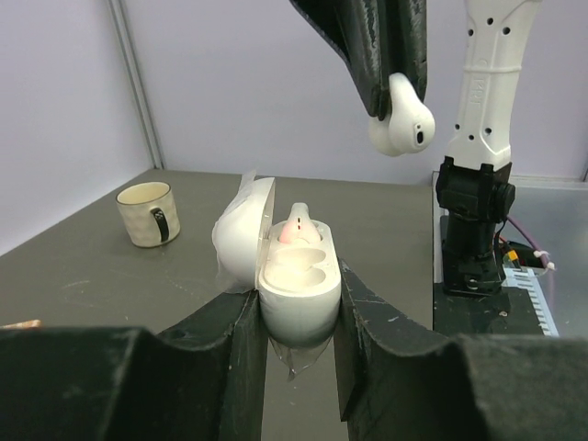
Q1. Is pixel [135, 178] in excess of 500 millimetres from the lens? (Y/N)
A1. Y.

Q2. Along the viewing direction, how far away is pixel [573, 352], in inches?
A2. Depth: 1.3 inches.

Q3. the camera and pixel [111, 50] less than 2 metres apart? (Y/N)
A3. Y.

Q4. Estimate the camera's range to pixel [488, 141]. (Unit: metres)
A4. It's 0.407 metres away.

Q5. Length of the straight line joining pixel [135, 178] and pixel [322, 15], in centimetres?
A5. Just about 89.0 centimetres.

